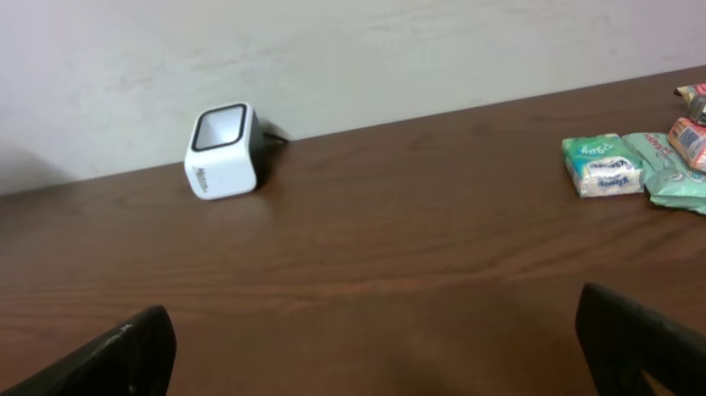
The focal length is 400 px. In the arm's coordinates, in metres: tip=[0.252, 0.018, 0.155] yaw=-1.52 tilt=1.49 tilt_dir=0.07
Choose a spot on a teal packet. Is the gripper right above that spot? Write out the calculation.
Teal packet: pixel (682, 188)
Going straight down, the gripper lands: below the picture
Offset right in the picture: about 0.238 m
Offset up in the picture: about 0.214 m
Picture right, in the arm's axes = (cos(yaw), sin(yaw)) = (cos(-1.52), sin(-1.52)) = (0.051, -0.999)
Picture up, in the arm's axes = (-sin(yaw), cos(yaw)) = (0.999, 0.051)
Move = offset right * picture right + offset up * picture up = 0.238 * (0.051, -0.999) + 0.214 * (0.999, 0.051) = (0.226, -0.227) m
Target = tip + move = (0.252, 0.018) + (0.226, -0.227) = (0.478, -0.209) m
Length of the move = sqrt(0.226^2 + (-0.227)^2) = 0.320 m
Lined up (within 0.02 m)? 0.320 >= 0.02, so no
